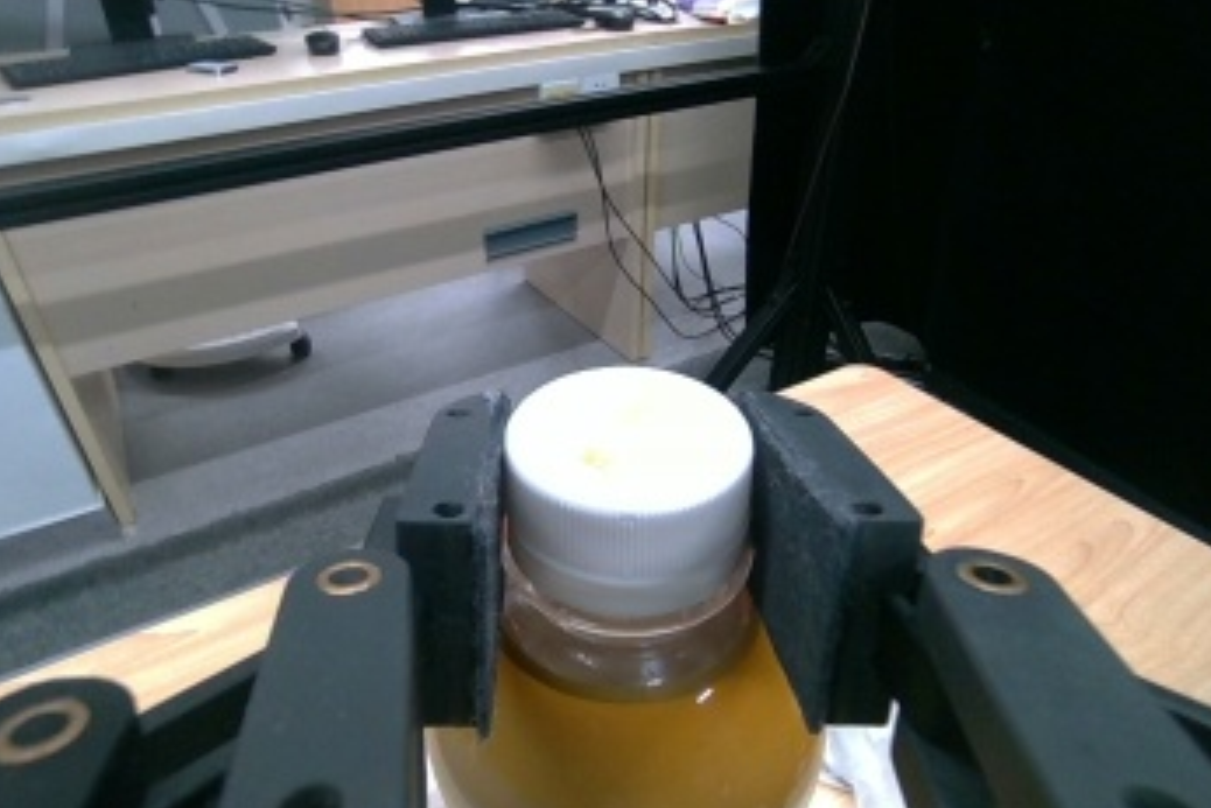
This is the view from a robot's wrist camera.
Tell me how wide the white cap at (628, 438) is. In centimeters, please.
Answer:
2.8 cm.
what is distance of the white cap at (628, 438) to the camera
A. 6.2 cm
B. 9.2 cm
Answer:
B
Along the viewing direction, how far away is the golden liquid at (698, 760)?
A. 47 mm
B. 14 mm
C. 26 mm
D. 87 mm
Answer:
D
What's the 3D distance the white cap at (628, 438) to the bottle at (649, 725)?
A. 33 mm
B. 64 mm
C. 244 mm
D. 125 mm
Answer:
A
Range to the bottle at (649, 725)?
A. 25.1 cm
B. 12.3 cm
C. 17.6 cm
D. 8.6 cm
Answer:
D
